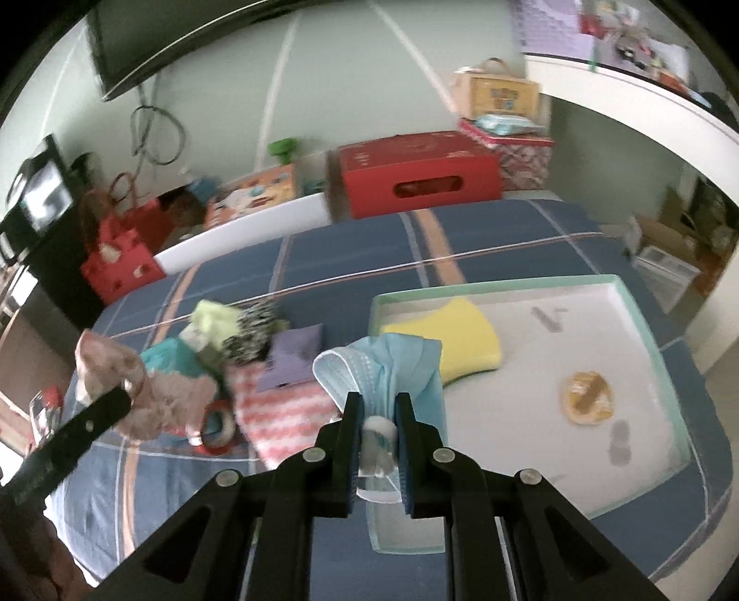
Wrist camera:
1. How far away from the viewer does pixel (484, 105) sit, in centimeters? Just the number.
50.3
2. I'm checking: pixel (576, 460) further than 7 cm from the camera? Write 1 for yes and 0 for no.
1
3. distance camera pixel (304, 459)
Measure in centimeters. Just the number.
7.5
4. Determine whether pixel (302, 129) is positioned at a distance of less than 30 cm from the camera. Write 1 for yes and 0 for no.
0
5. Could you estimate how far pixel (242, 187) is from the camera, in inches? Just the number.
22.3
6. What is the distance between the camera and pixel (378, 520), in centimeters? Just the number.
17.6
